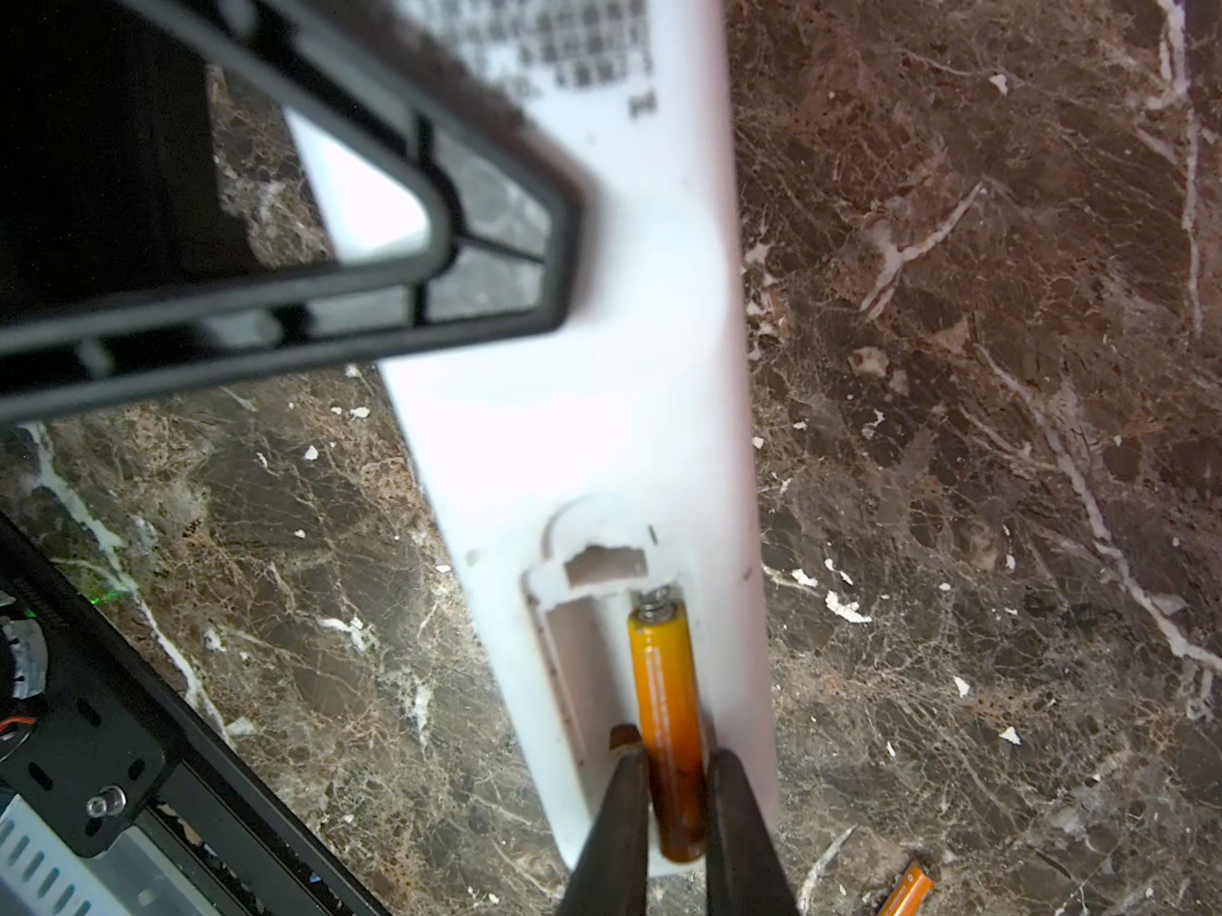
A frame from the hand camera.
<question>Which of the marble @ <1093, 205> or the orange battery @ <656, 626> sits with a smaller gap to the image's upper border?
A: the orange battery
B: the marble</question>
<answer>B: the marble</answer>
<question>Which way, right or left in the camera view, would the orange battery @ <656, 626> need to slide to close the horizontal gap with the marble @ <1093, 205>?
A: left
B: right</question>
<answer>B: right</answer>
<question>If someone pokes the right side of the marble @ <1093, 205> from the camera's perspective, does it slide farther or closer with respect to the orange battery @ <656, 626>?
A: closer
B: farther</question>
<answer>A: closer</answer>
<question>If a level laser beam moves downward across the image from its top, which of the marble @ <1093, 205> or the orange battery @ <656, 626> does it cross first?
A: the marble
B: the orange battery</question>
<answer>A: the marble</answer>
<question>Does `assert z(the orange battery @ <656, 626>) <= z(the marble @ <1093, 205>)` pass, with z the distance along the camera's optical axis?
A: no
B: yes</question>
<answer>B: yes</answer>
